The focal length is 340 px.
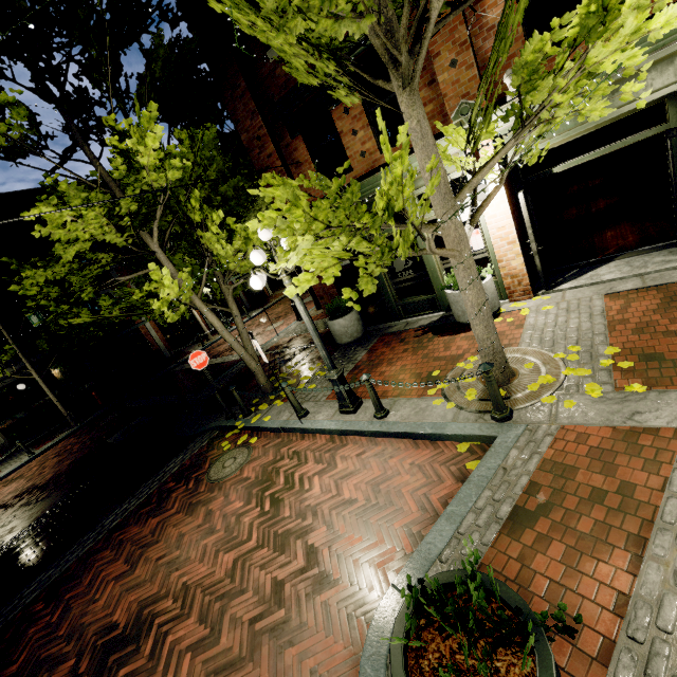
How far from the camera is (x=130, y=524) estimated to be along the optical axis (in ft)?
21.5

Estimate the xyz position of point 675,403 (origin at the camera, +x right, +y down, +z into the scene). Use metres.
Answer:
(3.73, 0.72, 3.75)

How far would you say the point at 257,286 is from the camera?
5219 mm

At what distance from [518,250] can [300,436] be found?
602cm

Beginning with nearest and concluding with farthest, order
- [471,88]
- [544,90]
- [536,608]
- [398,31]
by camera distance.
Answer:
[536,608], [544,90], [398,31], [471,88]

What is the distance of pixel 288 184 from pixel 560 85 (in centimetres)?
287

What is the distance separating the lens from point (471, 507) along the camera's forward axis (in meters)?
3.67

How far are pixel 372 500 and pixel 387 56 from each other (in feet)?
17.7

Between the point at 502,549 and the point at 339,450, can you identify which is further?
the point at 339,450

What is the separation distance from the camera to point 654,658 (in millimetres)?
2184

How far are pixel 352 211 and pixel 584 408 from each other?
12.2ft

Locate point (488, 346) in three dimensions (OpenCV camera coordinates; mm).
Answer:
(2259, 120, 5109)

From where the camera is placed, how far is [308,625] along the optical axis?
11.3ft

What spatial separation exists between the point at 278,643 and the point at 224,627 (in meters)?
0.81

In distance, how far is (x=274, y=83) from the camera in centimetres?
829

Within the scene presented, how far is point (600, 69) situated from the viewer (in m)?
2.69

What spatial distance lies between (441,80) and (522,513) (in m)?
7.26

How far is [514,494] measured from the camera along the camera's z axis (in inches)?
142

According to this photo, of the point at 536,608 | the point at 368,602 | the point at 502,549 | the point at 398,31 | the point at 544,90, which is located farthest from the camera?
the point at 398,31

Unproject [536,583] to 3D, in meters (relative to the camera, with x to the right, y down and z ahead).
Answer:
(1.66, 2.05, 2.83)

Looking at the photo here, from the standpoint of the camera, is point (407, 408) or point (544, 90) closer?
point (544, 90)

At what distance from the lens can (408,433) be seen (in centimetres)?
526

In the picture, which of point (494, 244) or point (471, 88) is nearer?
point (471, 88)
